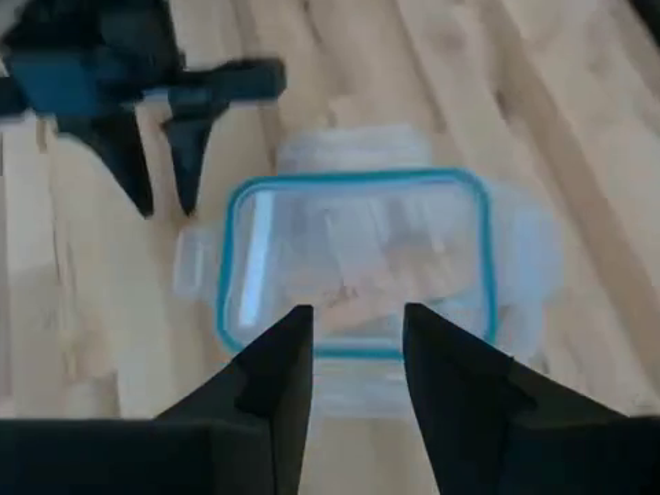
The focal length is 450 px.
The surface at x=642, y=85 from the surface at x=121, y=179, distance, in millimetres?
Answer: ~398 mm
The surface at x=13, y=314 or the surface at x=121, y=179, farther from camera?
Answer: The surface at x=13, y=314
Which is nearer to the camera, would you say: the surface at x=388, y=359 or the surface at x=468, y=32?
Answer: The surface at x=388, y=359
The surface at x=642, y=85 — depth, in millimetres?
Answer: ~357 mm
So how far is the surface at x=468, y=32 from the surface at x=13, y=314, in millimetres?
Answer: ~455 mm
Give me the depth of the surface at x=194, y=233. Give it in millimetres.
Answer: ~364 mm
